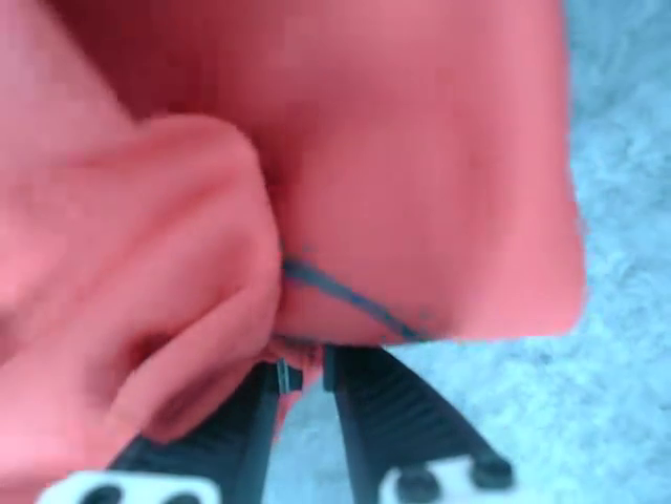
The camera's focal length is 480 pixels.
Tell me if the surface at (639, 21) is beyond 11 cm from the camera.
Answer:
nope
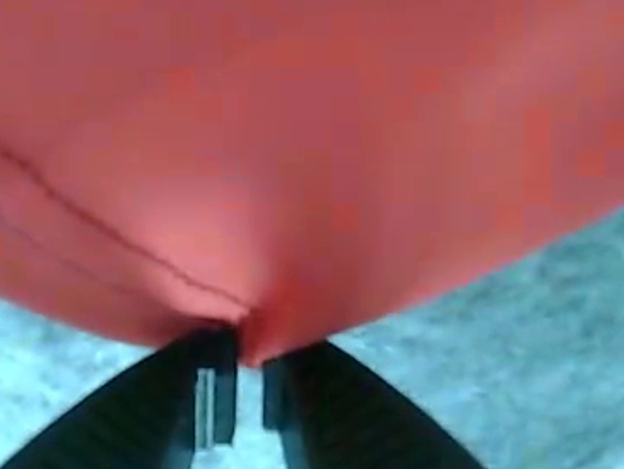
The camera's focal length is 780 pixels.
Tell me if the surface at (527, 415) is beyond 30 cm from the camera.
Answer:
nope
